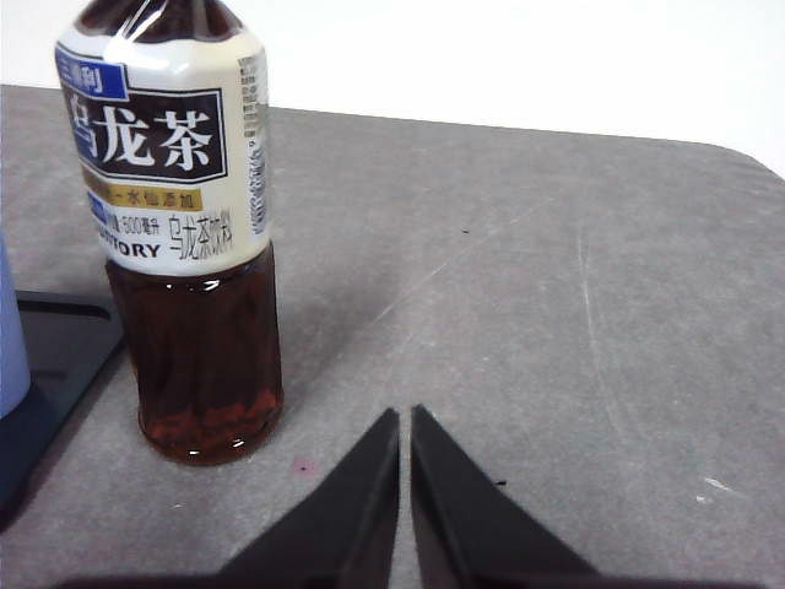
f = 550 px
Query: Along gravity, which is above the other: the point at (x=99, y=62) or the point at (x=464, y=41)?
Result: the point at (x=99, y=62)
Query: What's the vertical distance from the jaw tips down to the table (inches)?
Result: ~4.5 in
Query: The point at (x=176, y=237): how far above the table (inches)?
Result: ~4.5 in
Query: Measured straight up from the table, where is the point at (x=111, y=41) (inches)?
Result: ~6.7 in
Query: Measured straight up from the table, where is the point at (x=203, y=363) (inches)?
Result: ~2.3 in
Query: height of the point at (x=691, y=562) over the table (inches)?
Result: ~0.0 in
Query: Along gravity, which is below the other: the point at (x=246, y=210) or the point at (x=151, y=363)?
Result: the point at (x=151, y=363)
